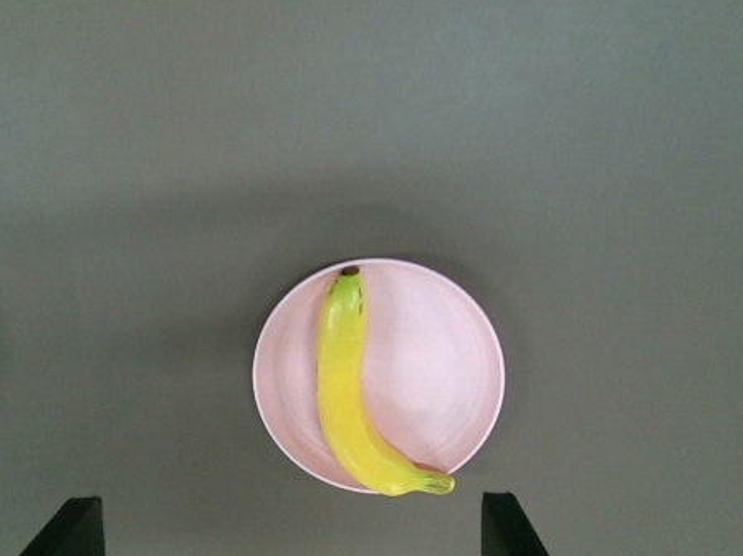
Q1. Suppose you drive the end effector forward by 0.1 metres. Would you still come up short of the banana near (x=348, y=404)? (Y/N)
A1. Y.

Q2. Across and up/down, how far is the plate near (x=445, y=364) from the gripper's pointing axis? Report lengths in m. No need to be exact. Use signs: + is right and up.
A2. 0.10, -0.05

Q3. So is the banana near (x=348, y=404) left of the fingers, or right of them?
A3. right

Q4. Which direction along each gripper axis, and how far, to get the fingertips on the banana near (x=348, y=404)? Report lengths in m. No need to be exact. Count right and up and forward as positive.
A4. 0.02, -0.08, 0.33

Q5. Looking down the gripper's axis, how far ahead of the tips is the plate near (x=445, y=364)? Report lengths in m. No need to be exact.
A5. 0.34

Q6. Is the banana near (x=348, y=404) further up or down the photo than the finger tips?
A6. Up.

